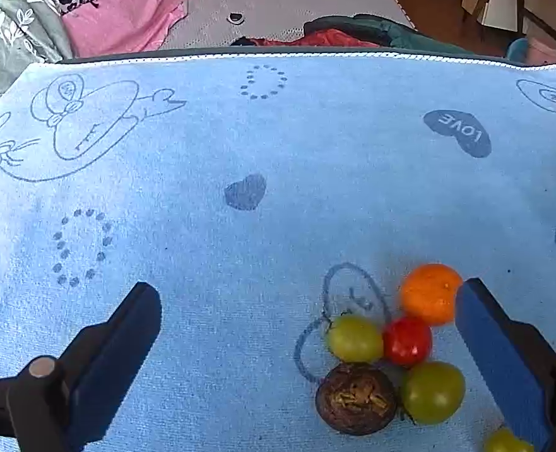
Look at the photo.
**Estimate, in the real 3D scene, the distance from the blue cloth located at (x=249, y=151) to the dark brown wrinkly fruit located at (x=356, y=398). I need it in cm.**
Around 21.2 cm, point to point.

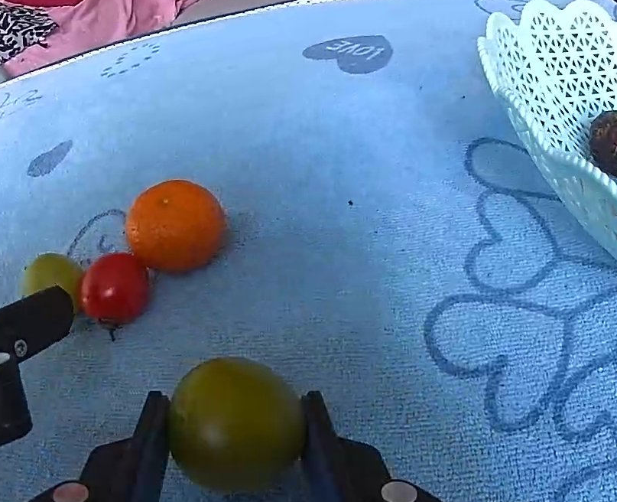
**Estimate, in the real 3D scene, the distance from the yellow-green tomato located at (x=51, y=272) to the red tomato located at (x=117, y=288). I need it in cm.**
Around 3.3 cm, point to point.

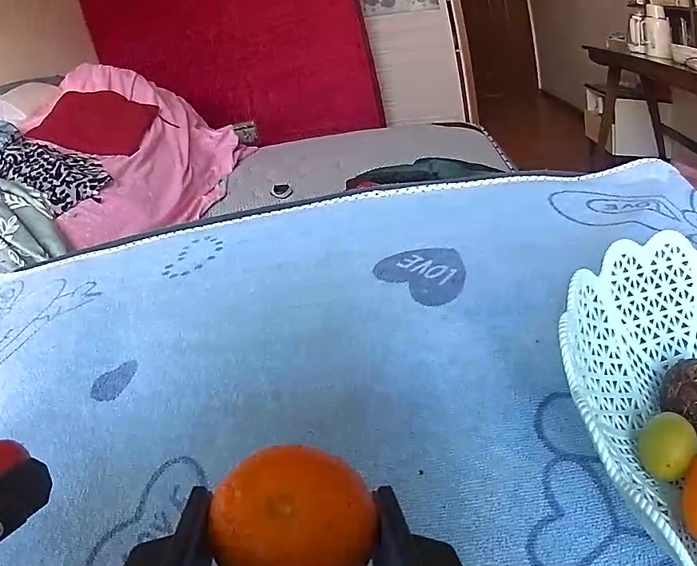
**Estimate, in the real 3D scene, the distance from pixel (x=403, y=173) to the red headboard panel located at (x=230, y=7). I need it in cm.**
Around 243.3 cm, point to point.

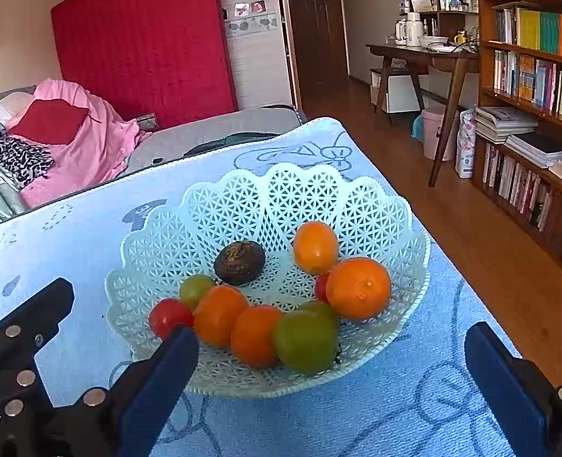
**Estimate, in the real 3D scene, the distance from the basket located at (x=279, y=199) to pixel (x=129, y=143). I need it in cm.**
Around 198.3 cm, point to point.

